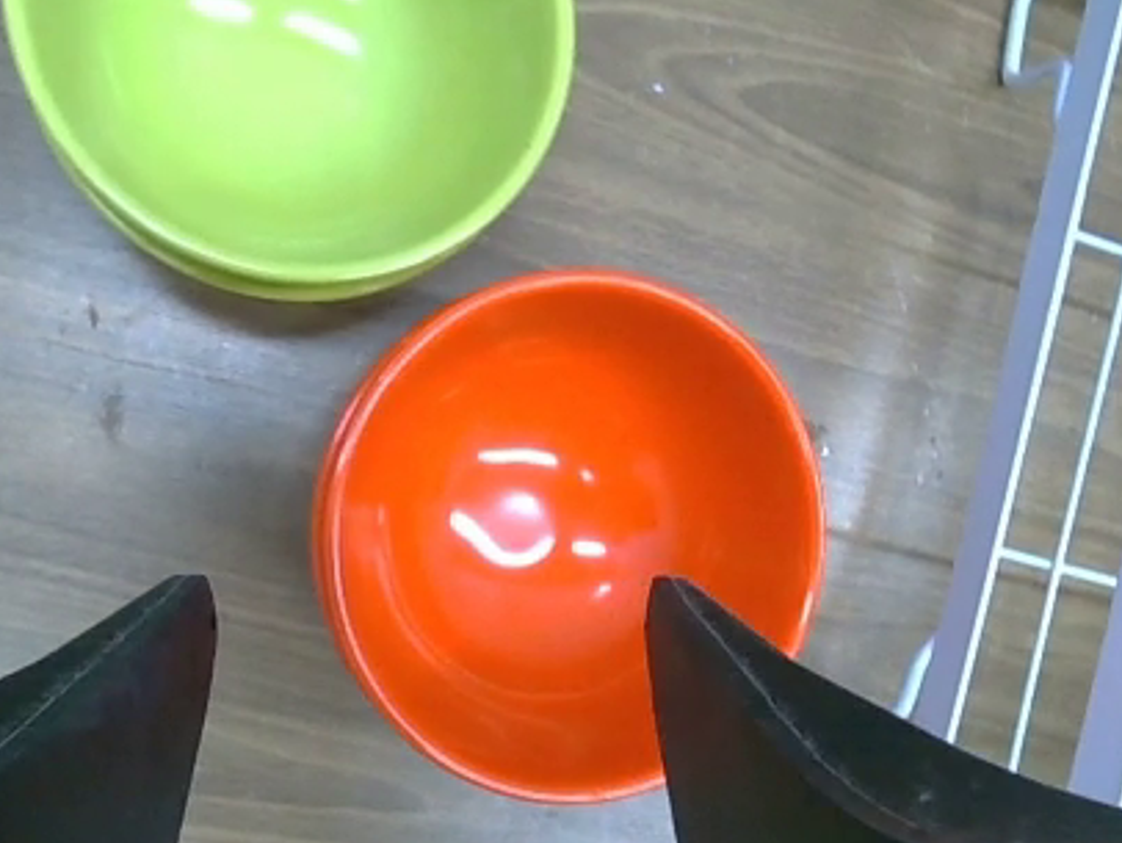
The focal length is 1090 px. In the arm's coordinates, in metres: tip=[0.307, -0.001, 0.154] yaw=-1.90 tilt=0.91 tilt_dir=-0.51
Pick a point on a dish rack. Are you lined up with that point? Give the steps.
Dish rack: pixel (1109, 645)
Spot straight below the gripper: (360, 560)
Error right in the picture ≈ 0.147 m
Error up in the picture ≈ -0.018 m
Picture right, in the arm's axes = (cos(yaw), sin(yaw)) = (cos(-1.90), sin(-1.90)) = (-0.323, -0.946)
Picture up, in the arm's axes = (-sin(yaw), cos(yaw)) = (0.946, -0.323)
Move = error right × picture right + error up × picture up = 0.147 × (-0.323, -0.946) + (-0.018) × (0.946, -0.323) = (-0.065, -0.133) m
Target = tip + move = (0.307, -0.001) + (-0.065, -0.133) = (0.242, -0.134) m
Length of the move = √((-0.065)² + (-0.133)²) = 0.148 m
Lined up (within 0.02 m)? 0.148 ≥ 0.02, so no
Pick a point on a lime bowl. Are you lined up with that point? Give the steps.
Lime bowl: pixel (286, 4)
Spot straight below the gripper: (360, 560)
Error right in the picture ≈ -0.015 m
Error up in the picture ≈ 0.123 m
Picture right, in the arm's axes = (cos(yaw), sin(yaw)) = (cos(-1.90), sin(-1.90)) = (-0.323, -0.946)
Picture up, in the arm's axes = (-sin(yaw), cos(yaw)) = (0.946, -0.323)
Move = error right × picture right + error up × picture up = -0.015 × (-0.323, -0.946) + 0.123 × (0.946, -0.323) = (0.121, -0.026) m
Target = tip + move = (0.307, -0.001) + (0.121, -0.026) = (0.428, -0.027) m
Length of the move = √(0.121² + (-0.026)²) = 0.124 m
Lined up (within 0.02 m)? 0.124 ≥ 0.02, so no
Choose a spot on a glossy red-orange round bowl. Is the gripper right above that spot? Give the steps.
Glossy red-orange round bowl: pixel (581, 438)
Spot straight below the gripper: (360, 560)
Error right in the picture ≈ 0.056 m
Error up in the picture ≈ 0.027 m
Picture right, in the arm's axes = (cos(yaw), sin(yaw)) = (cos(-1.90), sin(-1.90)) = (-0.323, -0.946)
Picture up, in the arm's axes = (-sin(yaw), cos(yaw)) = (0.946, -0.323)
Move = error right × picture right + error up × picture up = 0.056 × (-0.323, -0.946) + 0.027 × (0.946, -0.323) = (0.007, -0.062) m
Target = tip + move = (0.307, -0.001) + (0.007, -0.062) = (0.314, -0.063) m
Length of the move = √(0.007² + (-0.062)²) = 0.062 m
Lined up (within 0.02 m)? 0.062 ≥ 0.02, so no
